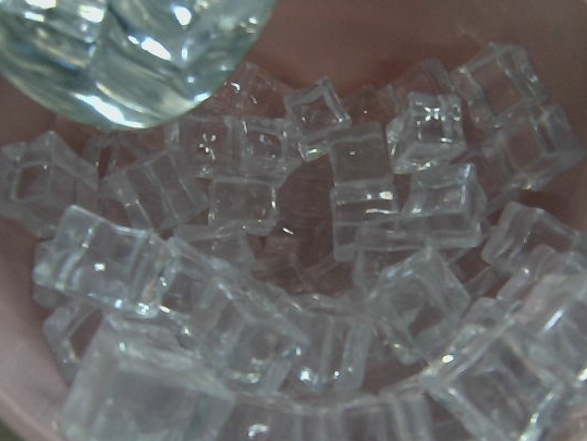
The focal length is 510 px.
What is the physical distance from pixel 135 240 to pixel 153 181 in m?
0.034

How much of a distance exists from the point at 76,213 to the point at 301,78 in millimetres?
111

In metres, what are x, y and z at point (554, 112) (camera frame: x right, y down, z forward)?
(0.089, -0.037, 0.171)

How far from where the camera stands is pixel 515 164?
0.175 metres

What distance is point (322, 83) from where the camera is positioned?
195mm

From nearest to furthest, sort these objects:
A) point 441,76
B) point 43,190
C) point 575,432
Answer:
1. point 575,432
2. point 43,190
3. point 441,76

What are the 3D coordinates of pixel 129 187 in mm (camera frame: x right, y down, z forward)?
(-55, -11, 170)

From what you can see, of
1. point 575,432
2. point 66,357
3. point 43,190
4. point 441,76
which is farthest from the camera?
point 441,76

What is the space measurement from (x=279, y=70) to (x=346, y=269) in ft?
0.292

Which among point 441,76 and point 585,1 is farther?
point 441,76

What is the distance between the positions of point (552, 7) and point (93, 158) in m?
0.165

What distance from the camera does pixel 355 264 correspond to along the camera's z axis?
0.174 m

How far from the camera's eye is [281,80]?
0.700 ft

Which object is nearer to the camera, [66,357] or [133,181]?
[66,357]

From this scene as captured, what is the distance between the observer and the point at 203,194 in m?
0.180

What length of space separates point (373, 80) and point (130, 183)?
10.7 cm

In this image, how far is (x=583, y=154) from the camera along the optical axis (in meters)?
0.168

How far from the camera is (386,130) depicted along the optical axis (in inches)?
7.54

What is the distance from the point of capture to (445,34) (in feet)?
0.648

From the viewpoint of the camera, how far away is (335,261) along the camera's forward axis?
185 mm

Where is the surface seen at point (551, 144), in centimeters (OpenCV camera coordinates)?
(8.6, -2.5, 16.8)

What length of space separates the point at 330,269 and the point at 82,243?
8.5 centimetres

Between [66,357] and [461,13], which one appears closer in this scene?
[66,357]
